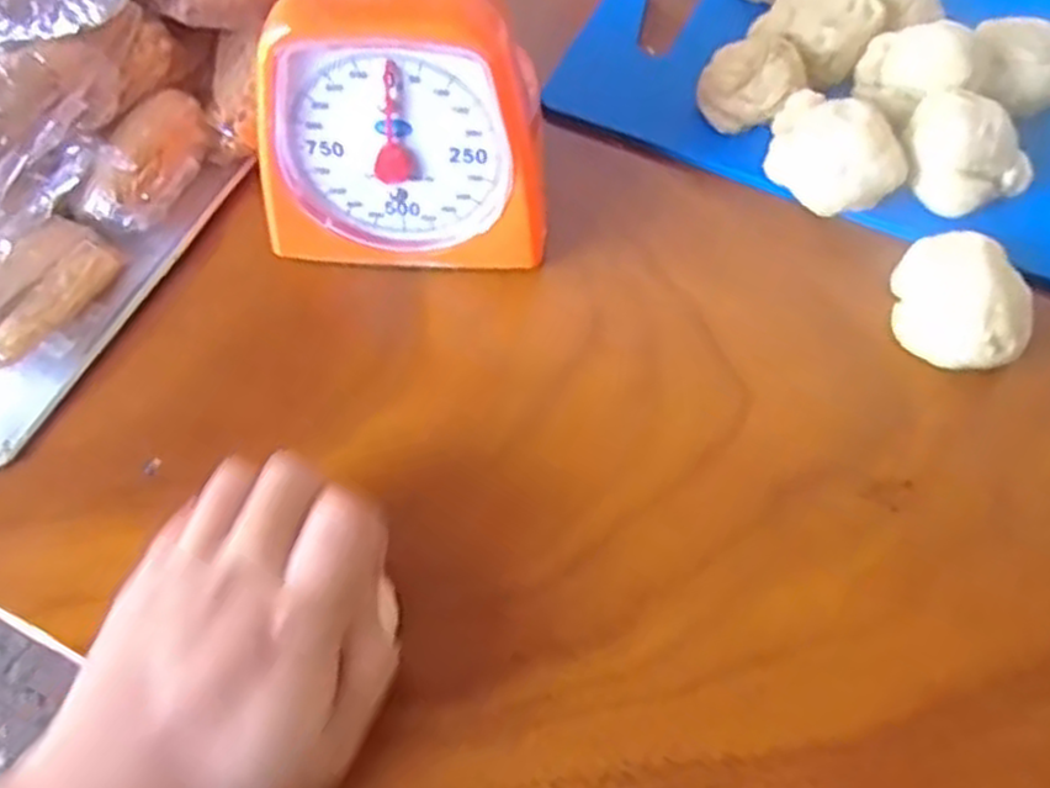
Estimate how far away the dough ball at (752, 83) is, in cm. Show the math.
Opposite edges: (697, 106), (802, 58)
Real span ≈ 5.6 cm
Span in the image = sqrt((802 - 697)^2 + (106 - 58)^2) = 115 px
Focal length ≈ 890 px
Distance from the camera = focal length * real span / span in the image = 890 * 5.6 / 115 = 43.3 cm
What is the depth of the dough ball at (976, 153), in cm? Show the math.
Opposite edges: (909, 162), (1030, 163)
Real span ≈ 5.5 cm
Span in the image = sqrt((1030 - 909)^2 + (163 - 162)^2) = 121 px
Distance from the camera = focal length * real span / span in the image = 890 * 5.5 / 121 = 40.5 cm
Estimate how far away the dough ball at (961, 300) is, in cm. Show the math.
Opposite edges: (891, 309), (1034, 309)
Real span ≈ 5.9 cm
Span in the image = 1034 - 891 = 143 px
Distance from the camera = focal length * real span / span in the image = 890 * 5.9 / 143 = 36.7 cm
